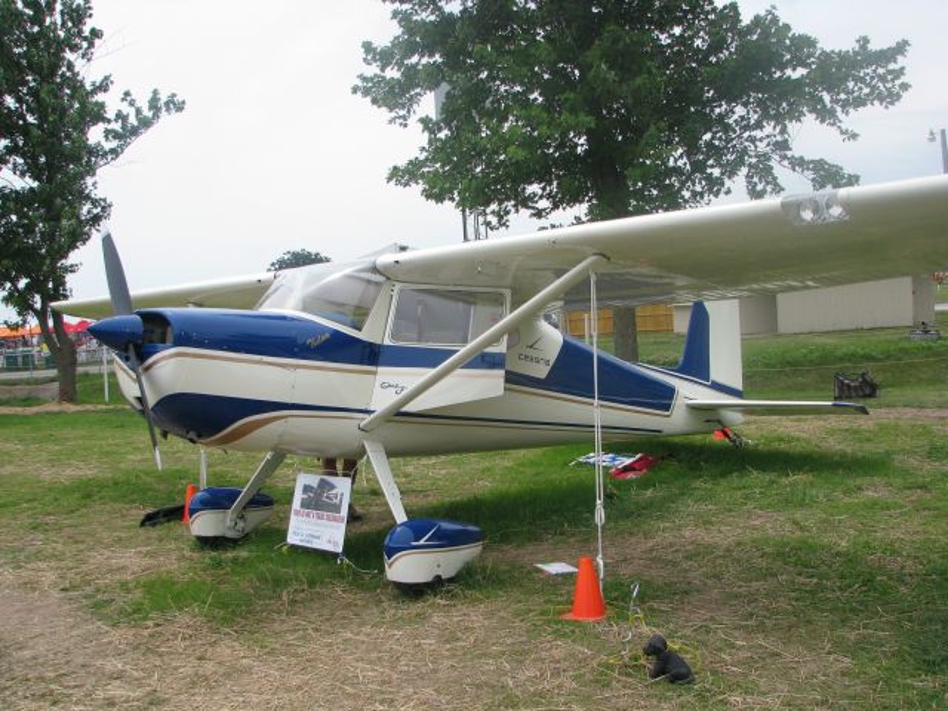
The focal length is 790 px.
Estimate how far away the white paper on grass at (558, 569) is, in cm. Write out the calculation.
Edges: (536, 567), (576, 568)
True size ≈ 28.6 cm
Size in the image = √((576 - 536)² + (568 - 567)²) = 40 px
Distance = focal length · true size / size in the image = 790 · 28.6 / 40 = 564.9 cm
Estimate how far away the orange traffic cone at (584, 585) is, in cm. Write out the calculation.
Edges: (590, 556), (574, 621)
True size ≈ 38.3 cm
Size in the image = √((590 - 574)² + (621 - 556)²) = 67 px
Distance = focal length · true size / size in the image = 790 · 38.3 / 67 = 451.6 cm
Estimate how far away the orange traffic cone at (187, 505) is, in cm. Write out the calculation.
Edges: (194, 484), (182, 522)
True size ≈ 38.3 cm
Size in the image = √((194 - 182)² + (522 - 484)²) = 40 px
Distance = focal length · true size / size in the image = 790 · 38.3 / 40 = 756.4 cm
